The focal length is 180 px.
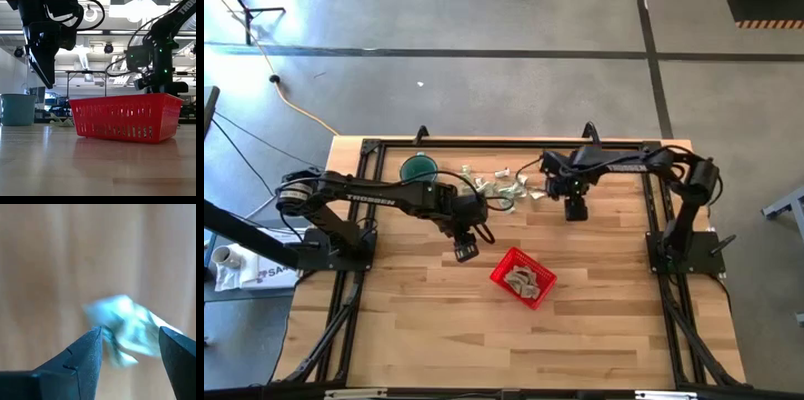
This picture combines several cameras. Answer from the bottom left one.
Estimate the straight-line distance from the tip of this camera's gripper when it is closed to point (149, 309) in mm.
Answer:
35

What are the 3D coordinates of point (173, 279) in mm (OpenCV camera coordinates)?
(56, -17, 126)

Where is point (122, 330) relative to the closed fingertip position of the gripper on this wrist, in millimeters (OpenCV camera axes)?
(-3, 2, 27)

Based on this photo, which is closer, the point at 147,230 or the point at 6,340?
the point at 147,230

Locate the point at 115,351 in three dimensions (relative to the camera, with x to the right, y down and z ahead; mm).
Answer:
(14, 40, 143)

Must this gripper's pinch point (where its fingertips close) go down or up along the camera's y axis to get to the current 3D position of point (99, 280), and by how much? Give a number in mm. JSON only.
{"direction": "up", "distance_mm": 34}

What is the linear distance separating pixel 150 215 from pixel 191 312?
80 millimetres

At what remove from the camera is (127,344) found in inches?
5.51

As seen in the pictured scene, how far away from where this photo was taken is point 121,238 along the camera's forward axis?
0.115 m

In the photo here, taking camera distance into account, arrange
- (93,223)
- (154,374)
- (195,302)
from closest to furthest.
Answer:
(93,223) → (195,302) → (154,374)

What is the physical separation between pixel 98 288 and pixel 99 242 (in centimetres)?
3.1

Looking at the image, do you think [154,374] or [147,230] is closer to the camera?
[147,230]

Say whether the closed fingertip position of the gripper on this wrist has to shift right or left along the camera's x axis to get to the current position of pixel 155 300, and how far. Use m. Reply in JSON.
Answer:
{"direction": "right", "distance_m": 0.023}

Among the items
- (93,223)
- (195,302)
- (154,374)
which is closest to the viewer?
(93,223)

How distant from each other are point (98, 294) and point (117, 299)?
1.4cm

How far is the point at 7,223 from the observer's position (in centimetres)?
11.1

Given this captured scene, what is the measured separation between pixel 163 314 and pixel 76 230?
0.088m

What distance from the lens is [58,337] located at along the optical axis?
14.0 centimetres

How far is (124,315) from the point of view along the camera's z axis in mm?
131

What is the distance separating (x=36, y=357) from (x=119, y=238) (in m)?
0.111

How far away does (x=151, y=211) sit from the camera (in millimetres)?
110

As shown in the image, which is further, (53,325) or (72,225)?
(53,325)

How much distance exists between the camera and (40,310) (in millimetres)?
132

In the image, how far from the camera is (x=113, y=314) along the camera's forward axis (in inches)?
5.17

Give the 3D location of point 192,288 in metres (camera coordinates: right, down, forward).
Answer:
(0.073, -0.011, 0.129)

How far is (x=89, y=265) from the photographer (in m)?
0.121
